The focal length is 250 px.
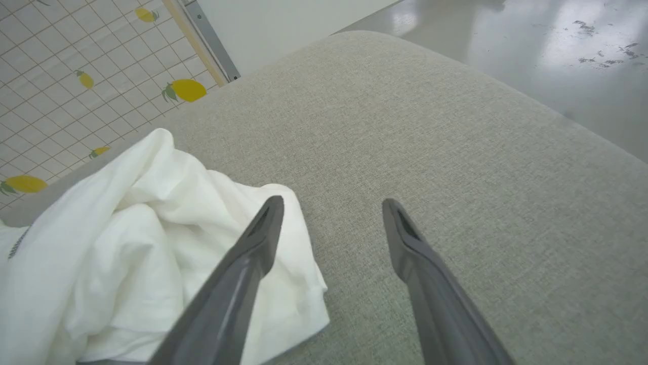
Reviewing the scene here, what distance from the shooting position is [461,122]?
0.20m

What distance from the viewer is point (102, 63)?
2.090 ft

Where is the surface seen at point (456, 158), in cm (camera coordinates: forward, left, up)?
(18.1, -9.7, 1.6)

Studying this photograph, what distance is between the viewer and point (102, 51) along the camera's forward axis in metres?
0.62

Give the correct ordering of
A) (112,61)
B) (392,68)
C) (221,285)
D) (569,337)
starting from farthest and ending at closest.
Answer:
1. (112,61)
2. (392,68)
3. (569,337)
4. (221,285)

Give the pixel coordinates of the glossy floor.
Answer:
[557, 61]

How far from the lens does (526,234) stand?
0.473 ft

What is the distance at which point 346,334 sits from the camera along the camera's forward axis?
0.13m

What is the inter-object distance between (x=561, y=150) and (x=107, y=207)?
0.968 feet

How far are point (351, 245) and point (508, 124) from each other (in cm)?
15.7

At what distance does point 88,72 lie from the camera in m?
0.64

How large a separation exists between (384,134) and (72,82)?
33.93 inches

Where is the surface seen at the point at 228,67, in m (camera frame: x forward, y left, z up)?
(0.917, 0.349, 0.414)

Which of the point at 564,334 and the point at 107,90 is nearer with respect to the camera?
the point at 564,334

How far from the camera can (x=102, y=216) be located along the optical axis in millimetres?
135

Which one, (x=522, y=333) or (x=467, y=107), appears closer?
(x=522, y=333)

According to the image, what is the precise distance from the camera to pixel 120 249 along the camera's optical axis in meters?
0.13

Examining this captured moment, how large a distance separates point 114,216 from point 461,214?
20.7cm
